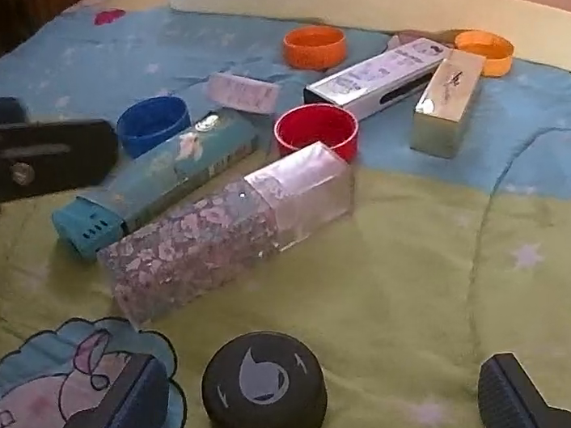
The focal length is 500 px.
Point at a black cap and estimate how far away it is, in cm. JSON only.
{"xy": [266, 395], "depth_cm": 10.9}
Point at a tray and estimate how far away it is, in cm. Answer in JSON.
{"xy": [418, 2], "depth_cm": 24.0}
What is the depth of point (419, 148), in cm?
18.7
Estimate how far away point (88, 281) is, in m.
0.15
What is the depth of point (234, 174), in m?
0.18
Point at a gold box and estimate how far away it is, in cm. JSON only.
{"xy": [448, 112], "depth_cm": 17.7}
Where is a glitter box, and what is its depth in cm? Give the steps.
Position in the image: (224, 233)
Edge pixels: (212, 192), (251, 268)
Size in pixels = √((251 − 212)² + (268 − 192)²) = 85 px
Real size ≈ 2.5 cm
Depth = focal length × real size / size in pixels = 500 × 2.5 / 85 = 14.7 cm
